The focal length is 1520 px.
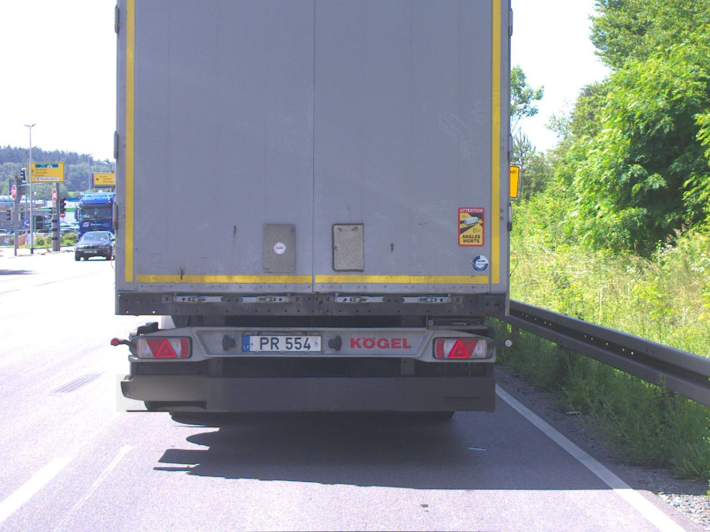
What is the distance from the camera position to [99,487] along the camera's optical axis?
9249 mm

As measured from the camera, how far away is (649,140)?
2956 centimetres

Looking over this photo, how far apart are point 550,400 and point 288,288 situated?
5.63 meters

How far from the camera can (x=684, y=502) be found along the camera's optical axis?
910 centimetres

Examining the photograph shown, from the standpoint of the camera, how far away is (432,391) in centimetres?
978

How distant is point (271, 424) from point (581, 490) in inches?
145

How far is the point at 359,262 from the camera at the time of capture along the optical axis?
9860mm

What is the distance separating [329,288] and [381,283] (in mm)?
328

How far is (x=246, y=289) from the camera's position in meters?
9.68

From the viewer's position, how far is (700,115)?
93.6 feet

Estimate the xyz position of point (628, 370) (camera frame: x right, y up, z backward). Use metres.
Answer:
(2.21, -0.84, -12.31)

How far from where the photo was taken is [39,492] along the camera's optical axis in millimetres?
9107

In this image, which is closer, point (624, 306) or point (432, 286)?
point (432, 286)

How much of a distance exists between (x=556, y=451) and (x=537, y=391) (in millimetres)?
4486

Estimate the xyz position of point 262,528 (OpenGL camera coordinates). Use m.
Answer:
(-0.50, -1.42, -8.28)

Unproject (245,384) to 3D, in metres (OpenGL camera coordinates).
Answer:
(-0.77, -0.82, -10.68)

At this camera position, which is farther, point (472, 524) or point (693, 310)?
point (693, 310)

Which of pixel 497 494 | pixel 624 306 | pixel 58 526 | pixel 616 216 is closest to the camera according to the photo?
pixel 58 526

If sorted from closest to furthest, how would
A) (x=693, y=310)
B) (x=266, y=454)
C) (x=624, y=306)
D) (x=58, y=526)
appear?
(x=58, y=526) → (x=266, y=454) → (x=693, y=310) → (x=624, y=306)

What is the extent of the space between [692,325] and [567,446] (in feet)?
32.0

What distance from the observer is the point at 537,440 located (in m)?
11.7

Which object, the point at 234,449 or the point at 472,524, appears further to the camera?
the point at 234,449

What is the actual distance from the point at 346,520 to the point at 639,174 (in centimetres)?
2168
